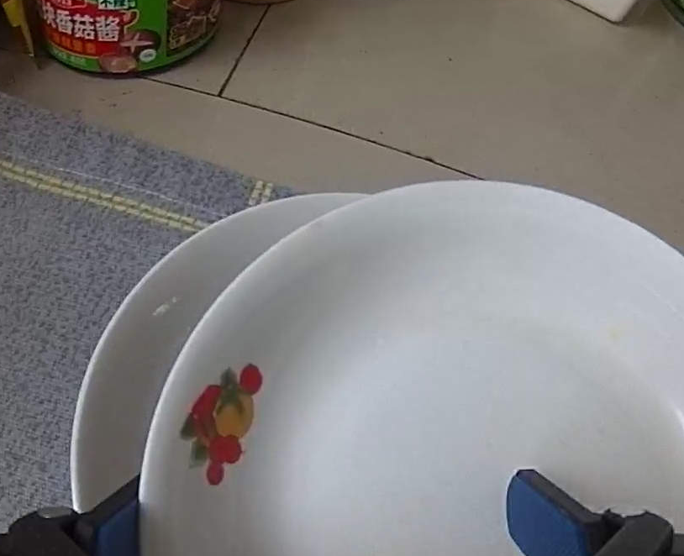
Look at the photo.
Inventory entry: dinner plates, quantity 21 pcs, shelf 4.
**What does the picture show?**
Two overlapping round dishes sit on a grey-blue cloth on a tiled surface, with a colourful labelled container behind and gripper fingers in the foreground.

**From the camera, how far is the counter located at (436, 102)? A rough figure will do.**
30 cm

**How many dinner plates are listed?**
The entry lists 21 pcs of dinner plates.

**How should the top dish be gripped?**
Gently, by the rim.

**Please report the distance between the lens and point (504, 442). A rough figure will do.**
16 cm

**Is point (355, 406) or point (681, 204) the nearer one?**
point (355, 406)

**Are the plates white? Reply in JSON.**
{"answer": "yes"}

